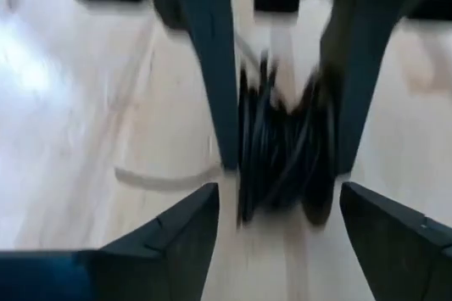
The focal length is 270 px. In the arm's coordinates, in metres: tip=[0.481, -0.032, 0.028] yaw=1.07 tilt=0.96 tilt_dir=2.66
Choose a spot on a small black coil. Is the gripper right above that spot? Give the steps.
Small black coil: at (287, 140)
Spot straight below the gripper: (279, 224)
Offset right in the picture ≈ 0.004 m
Offset up in the picture ≈ 0.023 m
Picture right, in the arm's axes = (cos(yaw), sin(yaw)) = (cos(1.07), sin(1.07)) = (0.480, 0.877)
Picture up, in the arm's axes = (-sin(yaw), cos(yaw)) = (-0.877, 0.480)
Move = offset right * picture right + offset up * picture up = 0.004 * (0.480, 0.877) + 0.023 * (-0.877, 0.480) = (-0.018, 0.015) m
Target = tip + move = (0.481, -0.032) + (-0.018, 0.015) = (0.463, -0.017) m
Length of the move = sqrt((-0.018)^2 + 0.015^2) = 0.023 m
Lined up (within 0.02 m)? 0.023 >= 0.02, so no
